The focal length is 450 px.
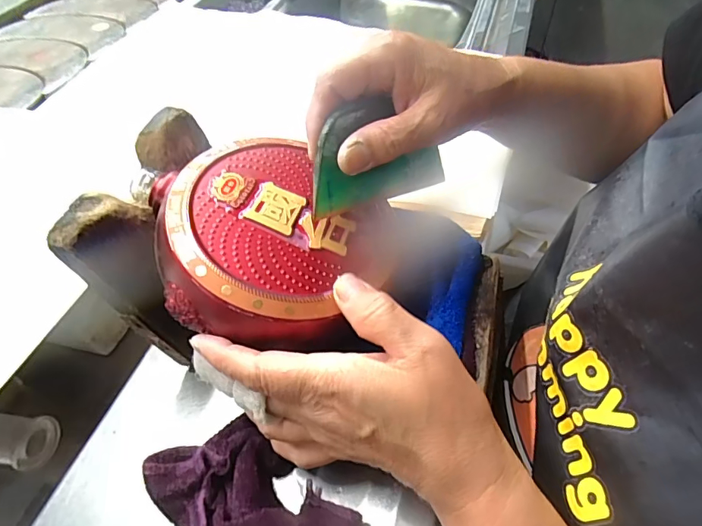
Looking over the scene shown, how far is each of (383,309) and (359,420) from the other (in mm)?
52

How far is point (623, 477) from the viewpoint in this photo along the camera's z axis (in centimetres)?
18.5

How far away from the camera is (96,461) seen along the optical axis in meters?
0.299

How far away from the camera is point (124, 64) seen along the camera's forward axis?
627mm

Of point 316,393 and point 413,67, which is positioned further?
point 413,67

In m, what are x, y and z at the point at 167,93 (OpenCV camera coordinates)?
(-0.271, -0.251, 0.690)

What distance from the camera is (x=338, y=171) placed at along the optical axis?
0.828 ft

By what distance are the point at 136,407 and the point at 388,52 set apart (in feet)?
0.912

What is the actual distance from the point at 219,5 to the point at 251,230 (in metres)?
0.630

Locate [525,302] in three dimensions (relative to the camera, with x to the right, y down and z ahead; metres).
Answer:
(0.136, 0.030, 0.345)

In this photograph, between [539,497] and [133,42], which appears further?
[133,42]

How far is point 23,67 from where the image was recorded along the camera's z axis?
1.989 feet

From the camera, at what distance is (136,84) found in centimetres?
63.5

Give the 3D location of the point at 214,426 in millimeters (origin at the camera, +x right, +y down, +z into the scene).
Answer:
(-87, 104, 295)

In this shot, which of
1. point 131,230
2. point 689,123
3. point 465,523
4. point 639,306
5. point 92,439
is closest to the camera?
point 639,306

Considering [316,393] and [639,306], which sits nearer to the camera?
[639,306]

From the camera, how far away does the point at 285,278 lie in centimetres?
23.5

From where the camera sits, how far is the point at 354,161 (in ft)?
0.801

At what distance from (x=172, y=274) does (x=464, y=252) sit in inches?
7.31

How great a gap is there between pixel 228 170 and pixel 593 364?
217 millimetres

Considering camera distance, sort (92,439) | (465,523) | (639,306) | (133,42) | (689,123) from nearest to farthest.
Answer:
(639,306), (465,523), (689,123), (92,439), (133,42)

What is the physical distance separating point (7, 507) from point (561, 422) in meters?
0.327

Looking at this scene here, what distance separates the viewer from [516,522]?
18.8cm
